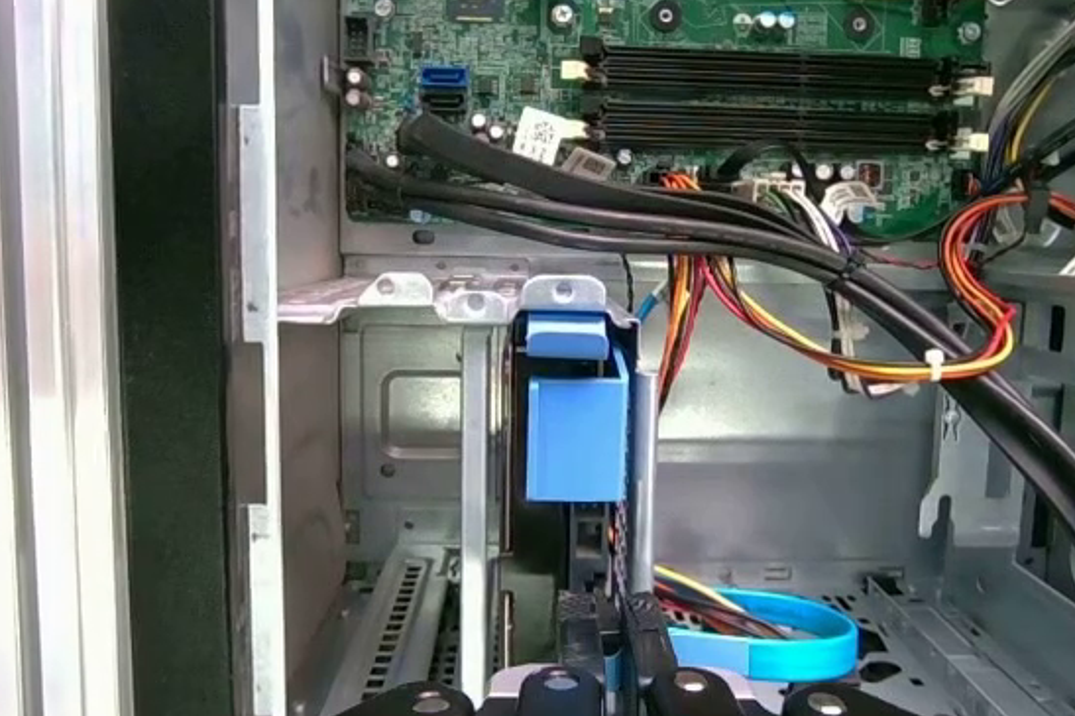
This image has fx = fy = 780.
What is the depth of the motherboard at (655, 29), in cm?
29.5
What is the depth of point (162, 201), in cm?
13.9
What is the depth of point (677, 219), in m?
0.232
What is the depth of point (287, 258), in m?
0.234
